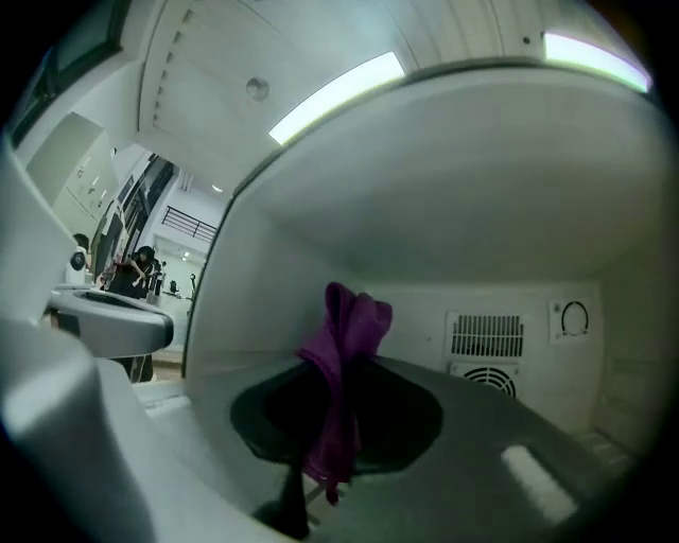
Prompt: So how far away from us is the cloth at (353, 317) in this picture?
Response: About 9.7 cm.

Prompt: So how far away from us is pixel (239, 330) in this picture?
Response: About 10.0 cm.

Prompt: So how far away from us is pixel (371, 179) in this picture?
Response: About 6.7 cm.

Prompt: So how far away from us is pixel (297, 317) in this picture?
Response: About 14.3 cm.

